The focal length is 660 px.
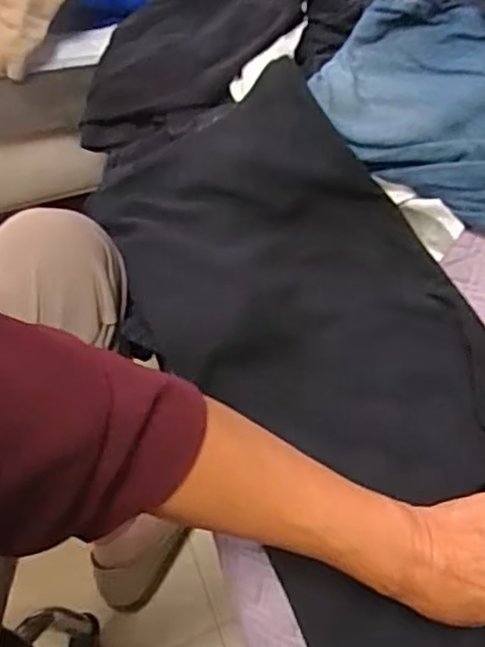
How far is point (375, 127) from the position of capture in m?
0.606

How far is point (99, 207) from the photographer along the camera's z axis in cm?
65.2

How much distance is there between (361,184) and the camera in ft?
1.944

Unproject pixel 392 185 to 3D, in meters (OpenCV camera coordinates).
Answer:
(0.143, -0.132, 0.612)

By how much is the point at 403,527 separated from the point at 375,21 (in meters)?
0.470

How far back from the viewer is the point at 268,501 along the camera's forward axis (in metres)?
0.393

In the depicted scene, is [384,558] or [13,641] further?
[13,641]

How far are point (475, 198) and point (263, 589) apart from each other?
14.93 inches

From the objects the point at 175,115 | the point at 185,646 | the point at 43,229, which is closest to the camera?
the point at 43,229

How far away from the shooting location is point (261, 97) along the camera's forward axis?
64.9 cm

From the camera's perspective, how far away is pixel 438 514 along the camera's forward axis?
0.436 meters

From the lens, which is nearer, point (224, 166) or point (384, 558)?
point (384, 558)

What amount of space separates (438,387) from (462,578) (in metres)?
0.167

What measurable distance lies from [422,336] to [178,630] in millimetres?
530

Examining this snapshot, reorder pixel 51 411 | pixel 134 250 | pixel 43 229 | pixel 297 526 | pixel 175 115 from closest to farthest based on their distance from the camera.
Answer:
1. pixel 51 411
2. pixel 297 526
3. pixel 43 229
4. pixel 134 250
5. pixel 175 115

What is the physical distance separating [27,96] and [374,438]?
0.589m

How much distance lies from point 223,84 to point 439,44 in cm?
24.0

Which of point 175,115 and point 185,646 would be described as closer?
point 175,115

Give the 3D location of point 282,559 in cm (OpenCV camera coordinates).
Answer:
(3.1, 17.7, 50.8)

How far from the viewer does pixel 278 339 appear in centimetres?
57.6

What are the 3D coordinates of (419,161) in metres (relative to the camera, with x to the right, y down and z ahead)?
(0.163, -0.149, 0.587)

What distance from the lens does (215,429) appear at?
0.390 meters

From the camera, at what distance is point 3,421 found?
299 millimetres
